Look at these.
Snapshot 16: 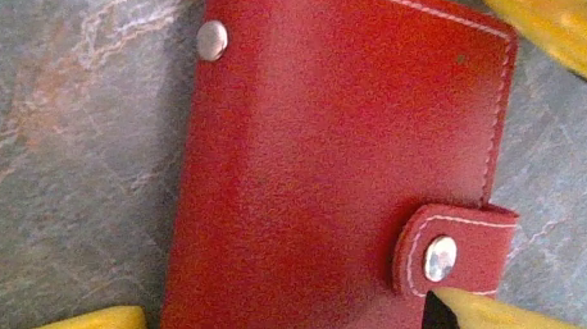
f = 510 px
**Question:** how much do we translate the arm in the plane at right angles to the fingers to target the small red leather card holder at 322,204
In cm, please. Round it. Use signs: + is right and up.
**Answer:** 1, 2

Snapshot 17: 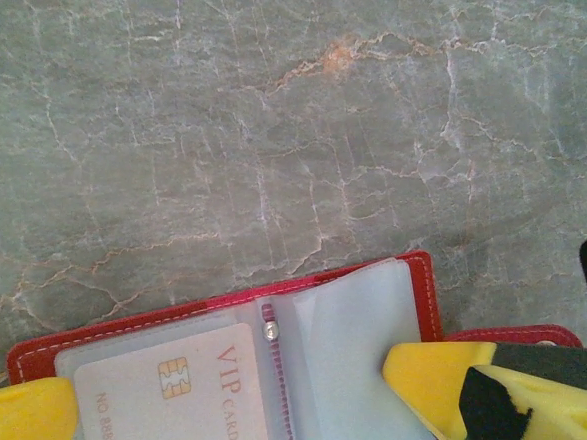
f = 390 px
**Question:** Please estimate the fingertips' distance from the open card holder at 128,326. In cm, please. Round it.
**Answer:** 5

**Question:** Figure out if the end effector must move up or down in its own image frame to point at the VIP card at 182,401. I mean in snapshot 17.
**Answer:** down

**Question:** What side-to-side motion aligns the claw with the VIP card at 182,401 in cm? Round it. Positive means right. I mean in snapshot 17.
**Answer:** -3

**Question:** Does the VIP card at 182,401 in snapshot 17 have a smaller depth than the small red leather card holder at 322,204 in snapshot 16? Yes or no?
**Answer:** No.

